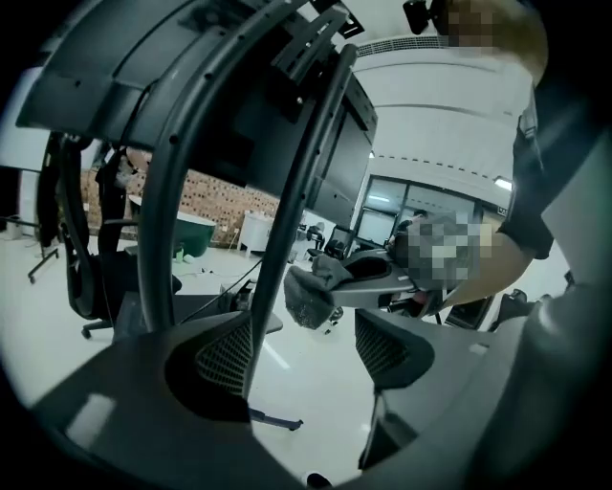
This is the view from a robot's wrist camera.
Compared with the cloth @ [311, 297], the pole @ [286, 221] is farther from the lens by 12 centimeters.
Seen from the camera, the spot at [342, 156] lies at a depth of 49 centimeters.
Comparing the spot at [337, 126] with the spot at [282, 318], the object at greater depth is the spot at [282, 318].
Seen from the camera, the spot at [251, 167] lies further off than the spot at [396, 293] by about 14 centimeters.
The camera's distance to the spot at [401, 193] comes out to 300 centimeters.
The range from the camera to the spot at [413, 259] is 15 centimeters.
